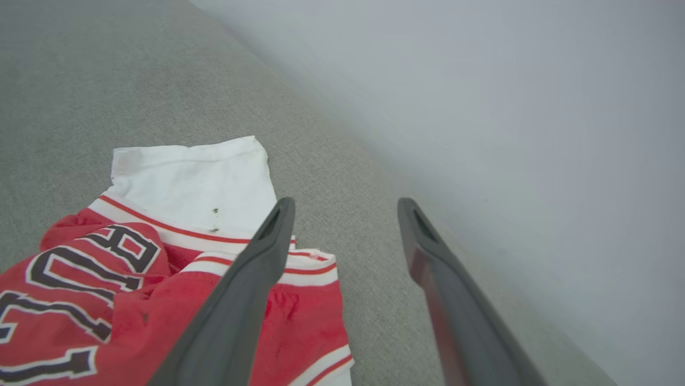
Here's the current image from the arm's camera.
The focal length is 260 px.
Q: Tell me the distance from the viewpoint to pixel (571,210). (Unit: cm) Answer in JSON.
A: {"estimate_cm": 34.4}
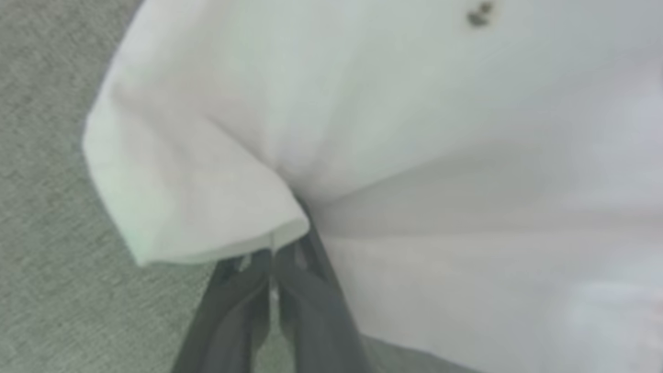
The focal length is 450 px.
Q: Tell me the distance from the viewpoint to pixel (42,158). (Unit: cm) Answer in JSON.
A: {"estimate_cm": 10.4}
